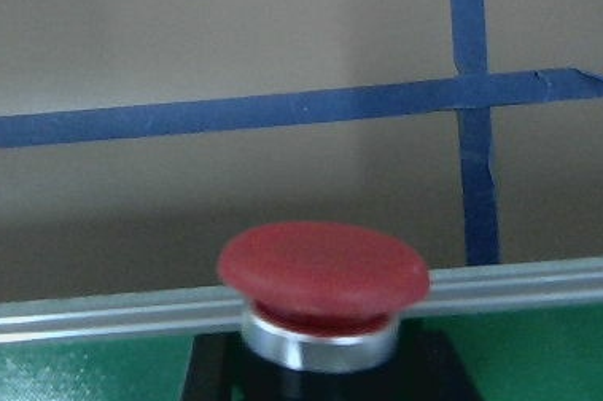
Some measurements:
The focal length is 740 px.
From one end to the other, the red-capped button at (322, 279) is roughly 3.9cm.
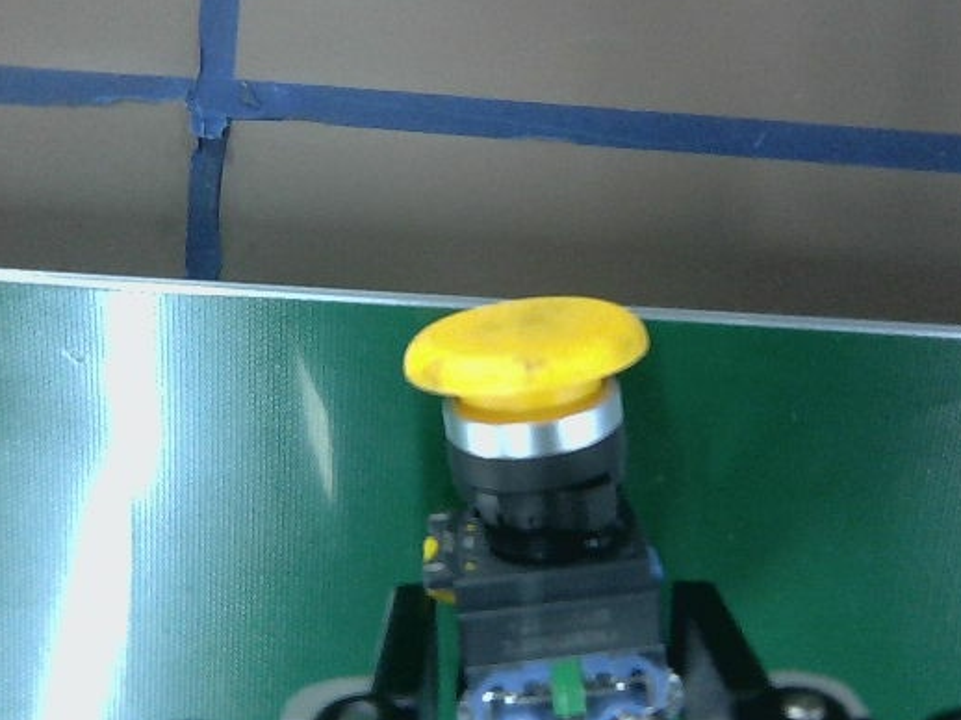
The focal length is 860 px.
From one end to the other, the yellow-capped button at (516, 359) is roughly 3.8cm.
